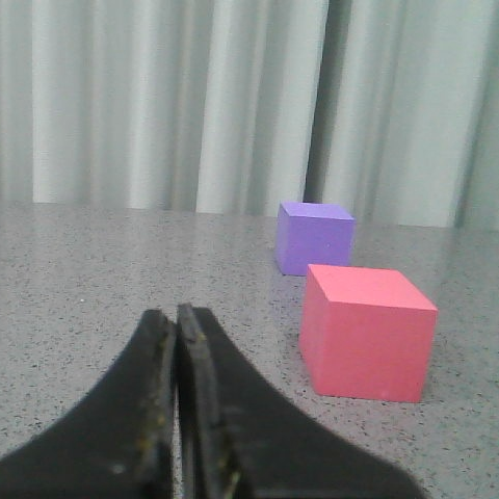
Suppose the right side of the image were blacked out. Would the red-pink cube at (368, 321) be hidden?
Yes
Reading the picture downward from its upper edge, which comes last, the red-pink cube at (368, 321) or the purple cube at (315, 233)?
The red-pink cube
After mirroring the image left-to-right, which would appear higher, the purple cube at (315, 233) or the red-pink cube at (368, 321)?
The purple cube
